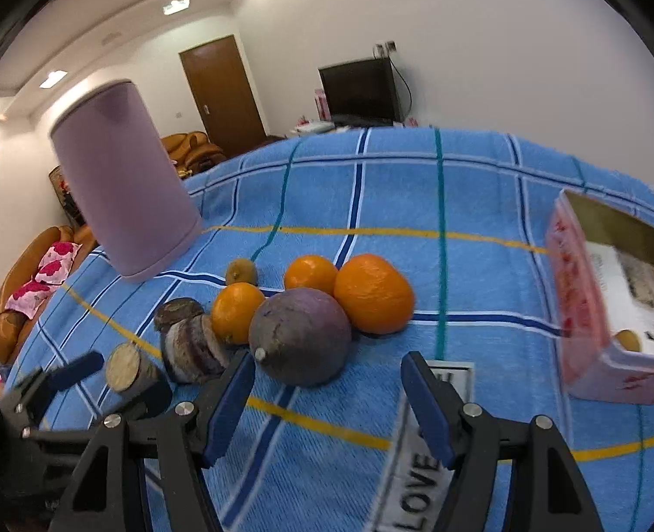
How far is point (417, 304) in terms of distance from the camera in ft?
0.526

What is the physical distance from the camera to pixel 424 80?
1181 millimetres

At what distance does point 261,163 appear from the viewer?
297 mm

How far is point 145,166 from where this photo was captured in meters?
0.222

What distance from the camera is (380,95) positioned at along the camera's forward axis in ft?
4.541

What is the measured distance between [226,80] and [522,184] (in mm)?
4438

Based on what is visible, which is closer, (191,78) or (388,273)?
(388,273)

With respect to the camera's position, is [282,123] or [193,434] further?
[282,123]

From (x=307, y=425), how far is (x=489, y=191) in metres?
0.230

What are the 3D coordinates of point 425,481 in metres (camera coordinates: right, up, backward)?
(0.043, -0.092, -0.081)

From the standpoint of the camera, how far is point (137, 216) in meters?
0.229

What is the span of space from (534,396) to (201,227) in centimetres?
36.7

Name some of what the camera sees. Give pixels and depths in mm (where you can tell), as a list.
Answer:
- pink tin (583, 291)
- lilac jug (119, 182): 202 mm
- purple round fruit (300, 335): 111 mm
- blue checked cloth (476, 195): 204 mm

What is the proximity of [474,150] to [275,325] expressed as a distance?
0.767 feet

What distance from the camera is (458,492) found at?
3.8cm

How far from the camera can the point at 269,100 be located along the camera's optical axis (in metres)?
3.249

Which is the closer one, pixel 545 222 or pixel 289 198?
pixel 545 222

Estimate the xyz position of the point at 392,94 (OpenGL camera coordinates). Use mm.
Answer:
(385, 1027, -1313)
